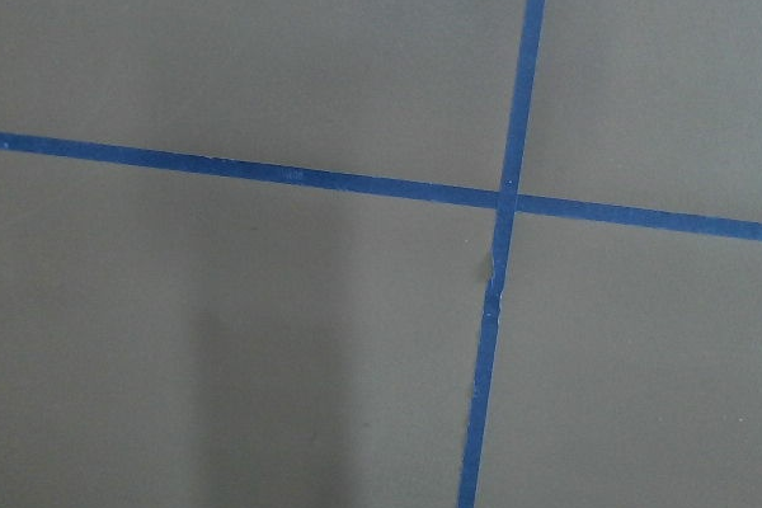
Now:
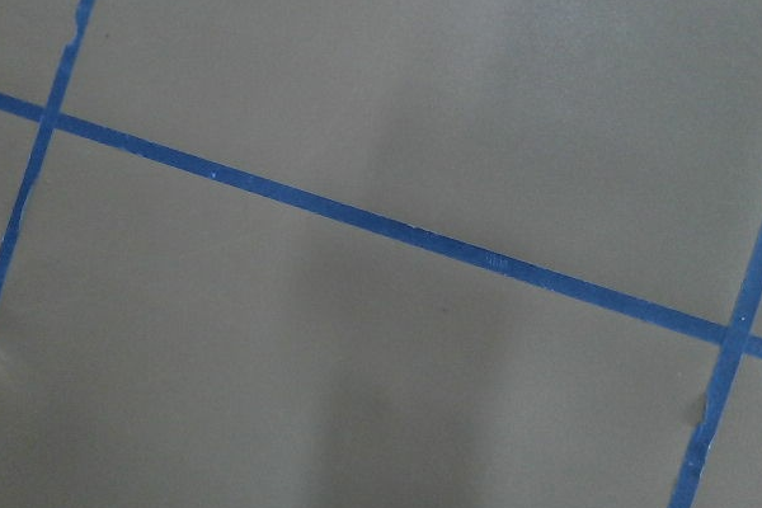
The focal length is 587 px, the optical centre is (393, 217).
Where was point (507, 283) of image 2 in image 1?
[306, 192]
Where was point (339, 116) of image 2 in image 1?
[116, 64]
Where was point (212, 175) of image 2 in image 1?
[5, 146]
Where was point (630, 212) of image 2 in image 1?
[401, 106]
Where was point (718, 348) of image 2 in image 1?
[494, 211]
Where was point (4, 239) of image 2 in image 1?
out of view
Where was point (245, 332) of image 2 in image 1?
[75, 288]
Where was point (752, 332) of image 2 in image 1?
[520, 191]
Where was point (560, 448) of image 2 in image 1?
[380, 327]
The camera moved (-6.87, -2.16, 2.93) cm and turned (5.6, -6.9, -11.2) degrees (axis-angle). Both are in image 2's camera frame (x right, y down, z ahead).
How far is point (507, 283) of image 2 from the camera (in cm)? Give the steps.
Same point in image 1: (306, 192)
Lens distortion: small
Corrected for the turn = (306, 192) rotated by (-5.6, 6.9, 11.2) degrees = (378, 240)
Shift in x = 378 - 507 = -129 px
Pixels from centre = 378 - 393 = -15 px
Depth = (focal length × move right - pixels from centre × move ahead) / shift = (587 × (-6.87) - (-15) × 2.93) / (-129) = (-4032.69 - (-43.95)) / (-129) = -3988.74 / (-129) = 30.9 cm
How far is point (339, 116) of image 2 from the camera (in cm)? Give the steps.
Same point in image 1: (116, 64)
Lens distortion: small
Corrected for the turn = (116, 64) rotated by (-5.6, 6.9, 11.2) degrees = (230, 88)
Shift in x = 230 - 339 = -109 px
Pixels from centre = 230 - 393 = -163 px
Depth = (focal length × move right - pixels from centre × move ahead) / shift = (587 × (-6.87) - (-163) × 2.93) / (-109) = (-4032.69 - (-477.59)) / (-109) = -3555.1 / (-109) = 32.6 cm
